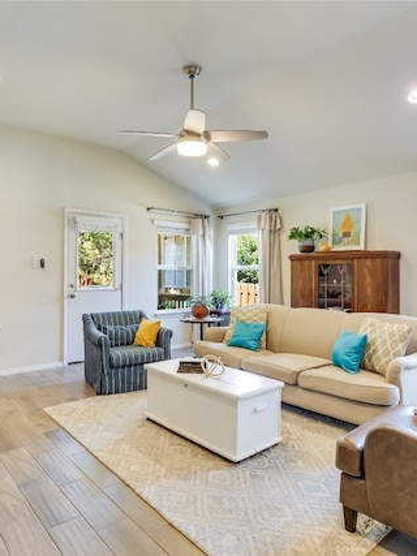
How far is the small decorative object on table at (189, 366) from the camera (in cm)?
312.9
